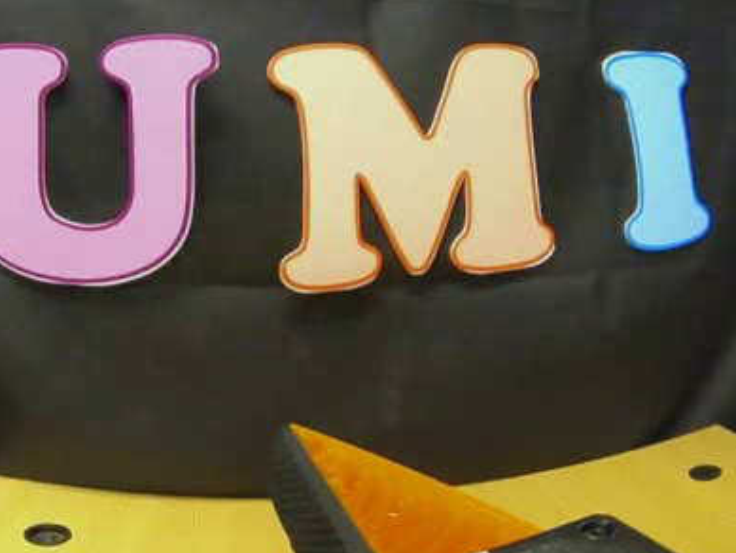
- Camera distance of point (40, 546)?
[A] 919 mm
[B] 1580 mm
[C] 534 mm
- C
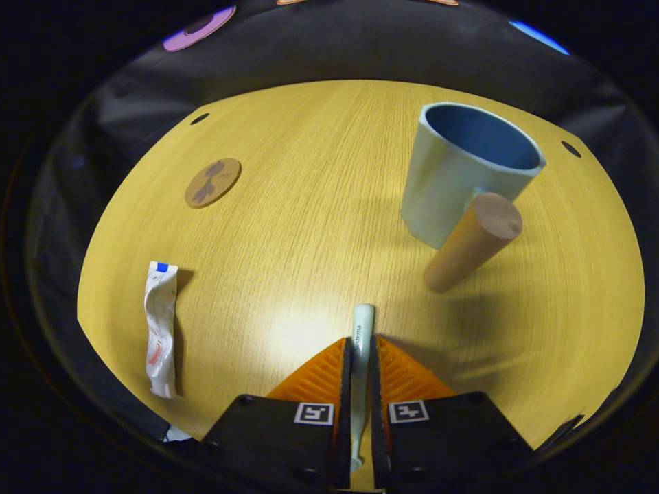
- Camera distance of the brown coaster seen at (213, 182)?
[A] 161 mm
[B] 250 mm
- B
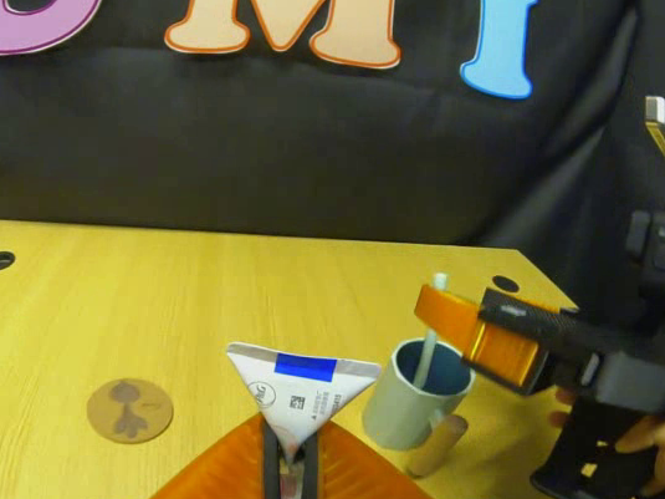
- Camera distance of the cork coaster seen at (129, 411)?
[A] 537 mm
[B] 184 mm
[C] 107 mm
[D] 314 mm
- D
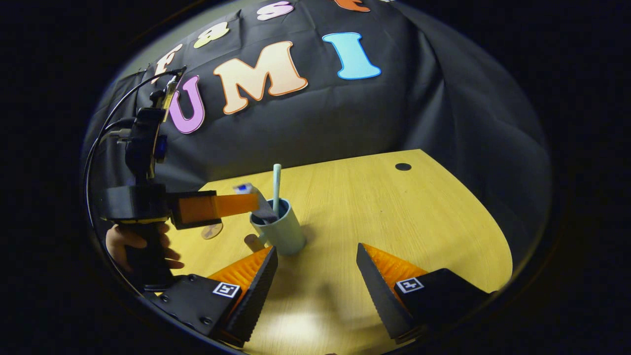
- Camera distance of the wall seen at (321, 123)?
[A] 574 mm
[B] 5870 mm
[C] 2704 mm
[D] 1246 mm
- A
